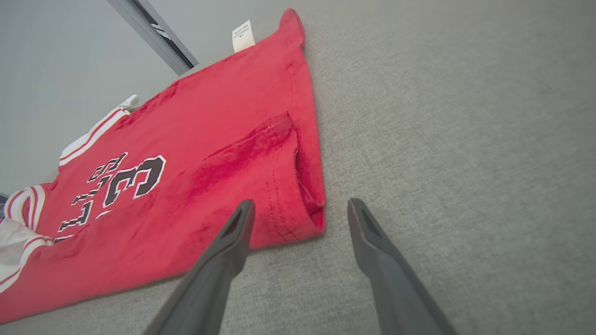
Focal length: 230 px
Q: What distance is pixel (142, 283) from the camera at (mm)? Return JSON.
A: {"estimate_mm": 138}
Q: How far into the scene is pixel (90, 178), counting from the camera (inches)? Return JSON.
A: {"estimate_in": 10.1}
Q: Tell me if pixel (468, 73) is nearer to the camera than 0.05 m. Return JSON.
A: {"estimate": false}
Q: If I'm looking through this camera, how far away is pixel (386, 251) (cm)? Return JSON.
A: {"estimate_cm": 7.4}
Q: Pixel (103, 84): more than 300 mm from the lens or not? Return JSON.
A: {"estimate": true}
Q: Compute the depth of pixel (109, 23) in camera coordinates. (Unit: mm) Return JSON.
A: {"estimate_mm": 508}
